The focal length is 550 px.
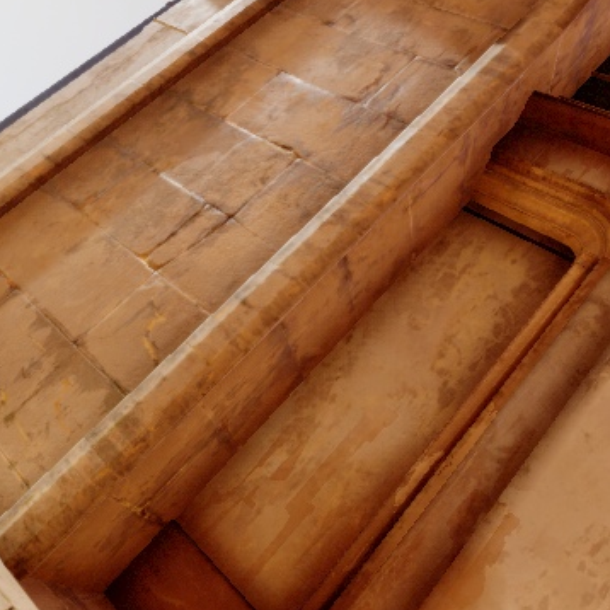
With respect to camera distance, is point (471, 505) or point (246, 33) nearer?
point (471, 505)

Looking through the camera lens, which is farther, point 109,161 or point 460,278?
point 109,161

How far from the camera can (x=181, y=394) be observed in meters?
2.98

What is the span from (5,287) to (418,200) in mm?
2945

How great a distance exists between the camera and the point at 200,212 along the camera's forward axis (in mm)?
3898

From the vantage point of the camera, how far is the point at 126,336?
3421 millimetres

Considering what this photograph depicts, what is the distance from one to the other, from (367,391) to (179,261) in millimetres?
1556

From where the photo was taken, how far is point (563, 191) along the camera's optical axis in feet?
13.4

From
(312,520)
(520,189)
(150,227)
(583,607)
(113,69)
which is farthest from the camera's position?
(113,69)

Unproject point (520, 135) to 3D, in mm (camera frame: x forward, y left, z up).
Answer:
(4333, -1719, 1345)

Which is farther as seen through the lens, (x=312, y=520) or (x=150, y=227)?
(x=150, y=227)

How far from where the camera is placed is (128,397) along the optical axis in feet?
10.0

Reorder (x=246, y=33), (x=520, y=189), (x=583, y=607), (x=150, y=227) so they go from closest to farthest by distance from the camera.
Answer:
(x=583, y=607)
(x=150, y=227)
(x=520, y=189)
(x=246, y=33)

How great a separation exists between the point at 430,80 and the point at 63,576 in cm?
411

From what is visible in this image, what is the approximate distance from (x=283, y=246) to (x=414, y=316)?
1.21m

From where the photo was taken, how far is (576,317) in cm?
342

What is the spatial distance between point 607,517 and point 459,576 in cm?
80

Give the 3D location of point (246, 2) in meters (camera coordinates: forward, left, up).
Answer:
(5.07, 0.53, 2.76)

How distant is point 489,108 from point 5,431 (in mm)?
3798

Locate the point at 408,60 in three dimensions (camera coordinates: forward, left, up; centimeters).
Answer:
(438, -83, 195)

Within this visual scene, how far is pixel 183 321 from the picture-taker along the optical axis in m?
3.40

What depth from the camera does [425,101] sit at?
408 cm

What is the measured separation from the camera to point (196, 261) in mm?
3649
